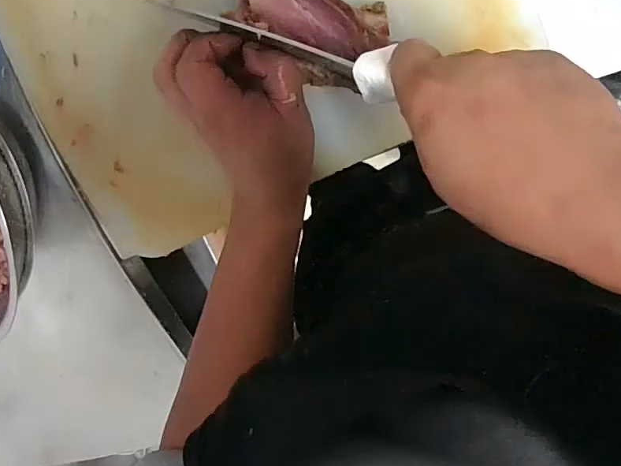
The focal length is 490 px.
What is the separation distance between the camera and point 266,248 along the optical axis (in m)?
0.33

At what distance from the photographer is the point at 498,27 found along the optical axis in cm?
31.4

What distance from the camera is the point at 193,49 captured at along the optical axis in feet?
0.90

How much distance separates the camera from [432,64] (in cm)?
19.0

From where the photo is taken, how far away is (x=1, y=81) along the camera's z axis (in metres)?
0.38

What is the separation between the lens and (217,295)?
341 mm

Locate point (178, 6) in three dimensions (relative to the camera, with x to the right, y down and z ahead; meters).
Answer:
(-0.101, -0.166, 0.322)

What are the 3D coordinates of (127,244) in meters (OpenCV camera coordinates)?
(-0.164, 0.010, 0.414)

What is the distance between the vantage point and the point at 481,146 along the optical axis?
176 mm

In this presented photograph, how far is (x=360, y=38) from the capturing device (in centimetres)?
31.0

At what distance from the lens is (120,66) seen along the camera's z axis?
334 millimetres
